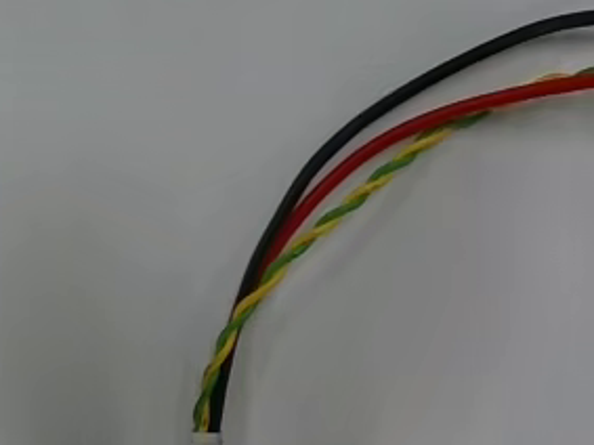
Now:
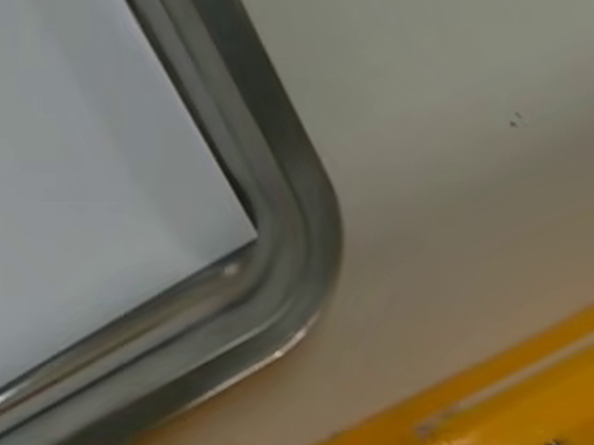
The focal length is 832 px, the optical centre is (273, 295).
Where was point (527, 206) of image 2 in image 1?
out of view
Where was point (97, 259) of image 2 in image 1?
out of view
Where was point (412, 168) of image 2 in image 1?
out of view
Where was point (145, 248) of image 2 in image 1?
out of view
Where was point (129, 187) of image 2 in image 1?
out of view
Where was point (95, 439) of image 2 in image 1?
out of view
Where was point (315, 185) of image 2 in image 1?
out of view
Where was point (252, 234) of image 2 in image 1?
out of view
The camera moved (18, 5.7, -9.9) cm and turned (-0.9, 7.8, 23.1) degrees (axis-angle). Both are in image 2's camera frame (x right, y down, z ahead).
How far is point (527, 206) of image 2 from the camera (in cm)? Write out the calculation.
Match in image 1: out of view, so can't triangulate
Depth by eye ≈ 28.6 cm
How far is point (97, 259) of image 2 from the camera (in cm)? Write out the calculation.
Match in image 1: out of view, so can't triangulate
Depth by eye ≈ 25.6 cm
